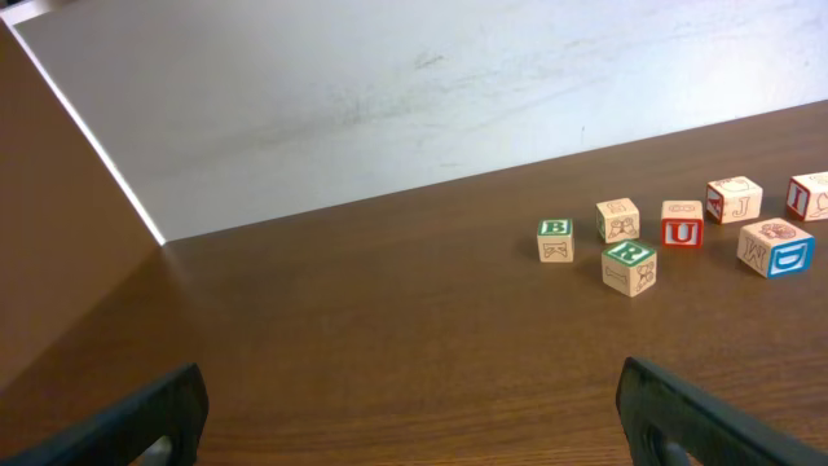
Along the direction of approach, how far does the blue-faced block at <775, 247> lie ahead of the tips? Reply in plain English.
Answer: The approach depth from the fingertips to the blue-faced block at <775, 247> is about 7.7 inches.
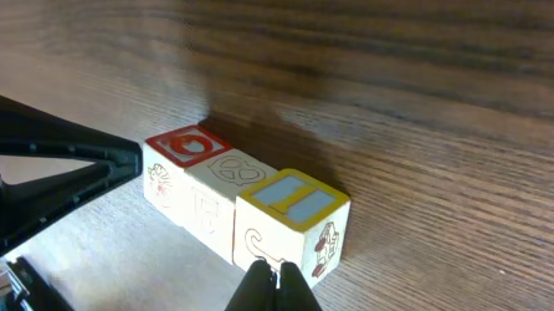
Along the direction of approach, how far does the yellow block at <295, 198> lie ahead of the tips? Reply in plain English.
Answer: The approach depth from the fingertips to the yellow block at <295, 198> is about 1.9 inches.
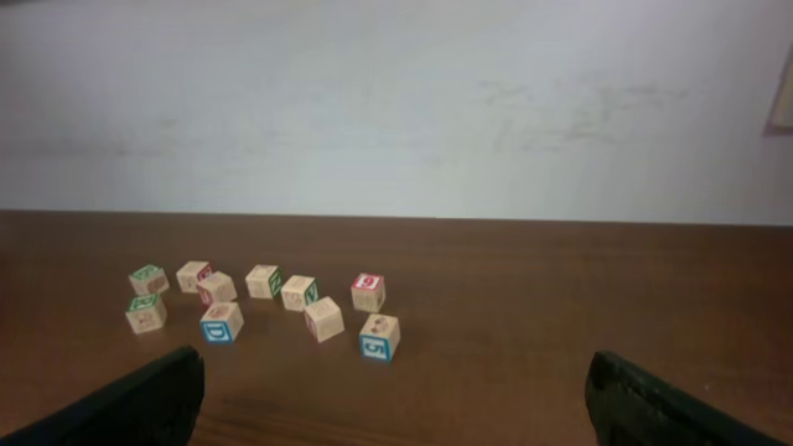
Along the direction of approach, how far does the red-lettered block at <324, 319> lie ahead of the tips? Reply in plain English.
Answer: The approach depth from the fingertips to the red-lettered block at <324, 319> is about 10.3 inches.
